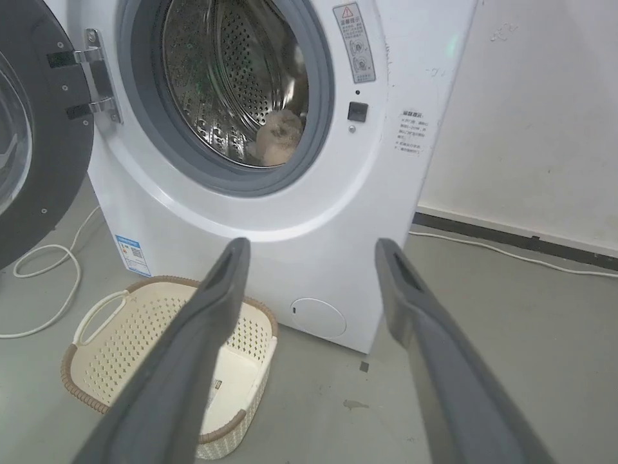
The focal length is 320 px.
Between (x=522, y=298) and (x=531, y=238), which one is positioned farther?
(x=531, y=238)

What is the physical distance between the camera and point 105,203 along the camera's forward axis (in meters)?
0.634

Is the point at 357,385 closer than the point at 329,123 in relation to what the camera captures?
No

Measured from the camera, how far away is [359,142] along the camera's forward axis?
15.85 inches

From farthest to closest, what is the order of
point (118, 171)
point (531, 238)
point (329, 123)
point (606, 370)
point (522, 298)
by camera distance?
1. point (531, 238)
2. point (522, 298)
3. point (606, 370)
4. point (118, 171)
5. point (329, 123)

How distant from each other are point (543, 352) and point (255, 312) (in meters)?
0.625

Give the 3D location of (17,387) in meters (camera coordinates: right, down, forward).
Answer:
(-0.543, 0.290, 0.550)

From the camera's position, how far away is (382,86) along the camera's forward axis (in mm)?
355

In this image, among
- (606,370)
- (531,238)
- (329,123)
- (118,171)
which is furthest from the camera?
(531,238)

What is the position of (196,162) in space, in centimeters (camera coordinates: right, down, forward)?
(-19.6, -12.0, 53.9)

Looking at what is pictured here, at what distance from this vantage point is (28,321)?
66.2 centimetres

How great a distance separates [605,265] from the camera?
2.902ft

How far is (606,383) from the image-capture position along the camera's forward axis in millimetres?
623

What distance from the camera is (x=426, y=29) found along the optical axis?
299 millimetres

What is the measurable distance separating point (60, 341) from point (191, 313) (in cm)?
76.4

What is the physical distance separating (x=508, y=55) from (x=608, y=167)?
38.4 cm

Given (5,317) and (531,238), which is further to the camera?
(531,238)

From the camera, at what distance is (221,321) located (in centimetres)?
8.2

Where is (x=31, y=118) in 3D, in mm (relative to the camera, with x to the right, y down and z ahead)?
(-340, -138, 364)

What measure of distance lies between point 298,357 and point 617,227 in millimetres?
920

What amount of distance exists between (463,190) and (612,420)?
60.0 centimetres

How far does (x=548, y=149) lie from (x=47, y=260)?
1339mm

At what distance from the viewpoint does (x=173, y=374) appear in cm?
6.3
